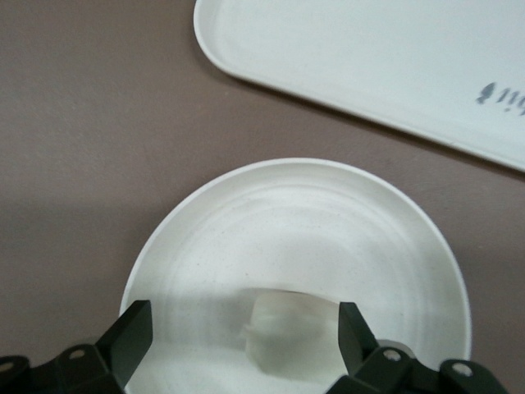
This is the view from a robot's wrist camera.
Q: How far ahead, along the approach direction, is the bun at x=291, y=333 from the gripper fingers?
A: 2.4 centimeters.
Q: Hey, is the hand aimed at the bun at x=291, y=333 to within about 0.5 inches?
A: No.
